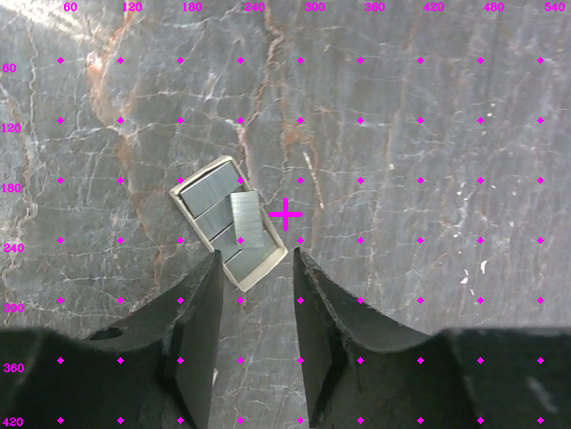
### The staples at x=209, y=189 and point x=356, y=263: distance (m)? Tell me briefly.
Straight line: 0.111 metres.

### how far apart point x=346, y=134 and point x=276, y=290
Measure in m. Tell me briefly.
It's about 0.092 metres.

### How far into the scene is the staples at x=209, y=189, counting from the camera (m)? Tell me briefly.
Close to 0.164 metres.

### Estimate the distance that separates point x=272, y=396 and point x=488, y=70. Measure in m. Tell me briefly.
0.256 metres

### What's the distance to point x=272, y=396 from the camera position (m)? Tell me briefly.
Its depth is about 0.217 metres.

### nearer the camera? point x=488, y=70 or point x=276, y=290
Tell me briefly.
That's point x=276, y=290.

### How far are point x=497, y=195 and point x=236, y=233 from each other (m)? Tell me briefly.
I'd say 0.229 metres.

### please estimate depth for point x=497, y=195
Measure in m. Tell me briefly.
The depth is 0.309 metres.

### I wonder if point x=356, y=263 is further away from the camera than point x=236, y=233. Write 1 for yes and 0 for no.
1

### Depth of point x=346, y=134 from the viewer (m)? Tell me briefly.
Roughly 0.213 metres from the viewpoint.

